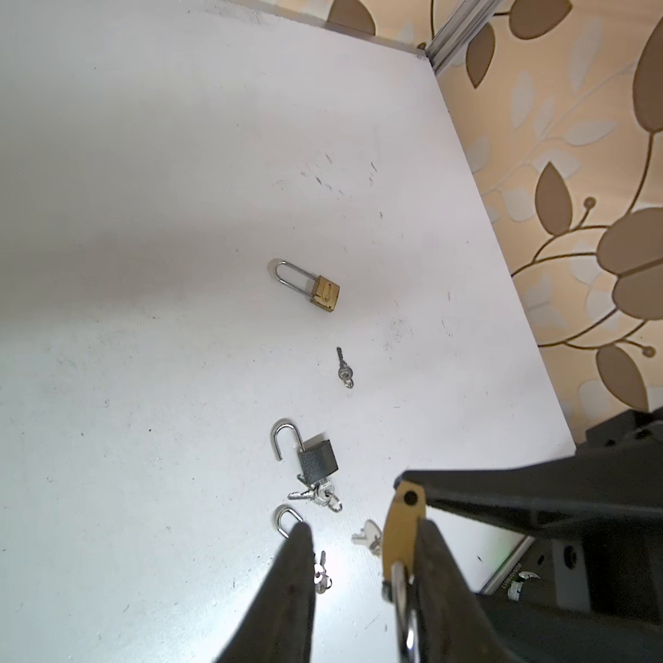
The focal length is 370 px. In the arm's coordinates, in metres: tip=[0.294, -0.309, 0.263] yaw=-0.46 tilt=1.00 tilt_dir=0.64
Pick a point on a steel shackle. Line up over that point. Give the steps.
Steel shackle: at (403, 603)
Spot straight below the gripper: (177, 508)
Gap right in the picture ≈ 0.014 m
Gap up in the picture ≈ -0.014 m
Picture right, in the arm's axes = (cos(yaw), sin(yaw)) = (cos(-0.46), sin(-0.46)) = (0.896, -0.444)
Picture up, in the arm's axes = (-sin(yaw), cos(yaw)) = (0.444, 0.896)
Move = gap right * picture right + gap up * picture up = 0.014 * (0.896, -0.444) + (-0.014) * (0.444, 0.896) = (0.006, -0.019) m
New position = tip + move = (0.294, -0.309) + (0.006, -0.019) = (0.300, -0.328) m
Distance to move = sqrt(0.006^2 + (-0.019)^2) = 0.01992 m
Lined up already (within 0.02 m)? 0.01992 < 0.02, so yes
